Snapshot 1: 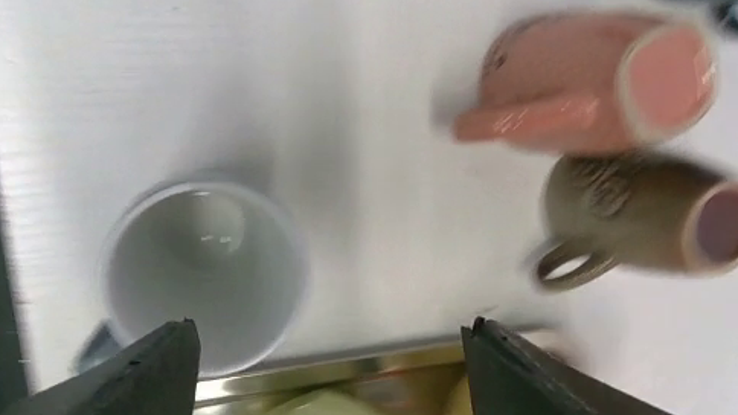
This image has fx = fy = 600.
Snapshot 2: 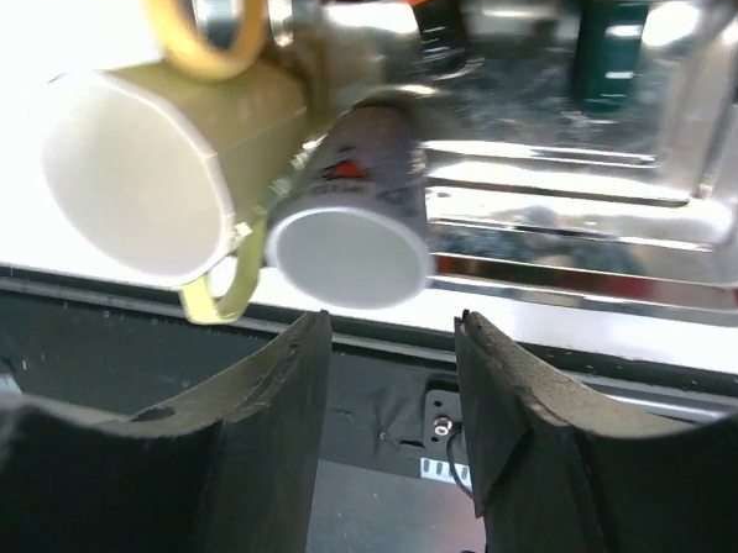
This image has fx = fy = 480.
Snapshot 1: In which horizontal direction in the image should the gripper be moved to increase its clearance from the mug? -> Left.
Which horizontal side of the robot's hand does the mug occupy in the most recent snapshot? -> Left.
